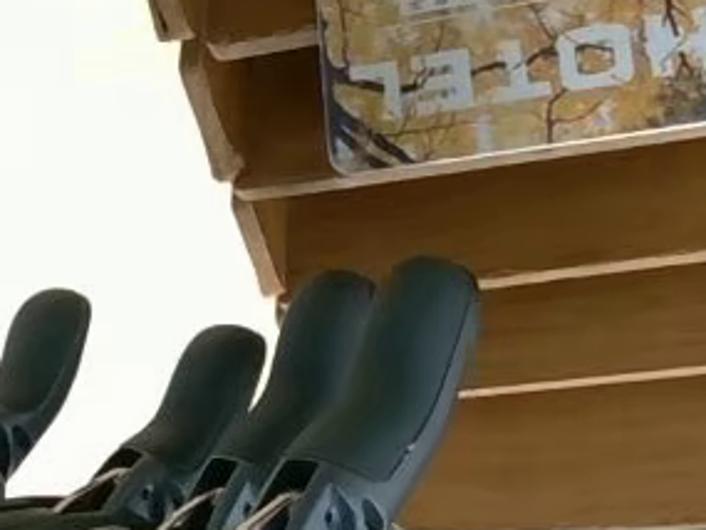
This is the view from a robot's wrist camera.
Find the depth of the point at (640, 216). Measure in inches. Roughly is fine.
about 7 inches
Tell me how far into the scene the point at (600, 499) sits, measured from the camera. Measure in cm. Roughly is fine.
about 21 centimetres
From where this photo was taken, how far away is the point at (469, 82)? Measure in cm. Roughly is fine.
about 14 centimetres
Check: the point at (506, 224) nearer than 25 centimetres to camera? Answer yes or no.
yes
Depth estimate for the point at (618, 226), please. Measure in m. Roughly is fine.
about 0.18 metres
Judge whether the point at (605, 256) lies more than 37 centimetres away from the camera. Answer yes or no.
no
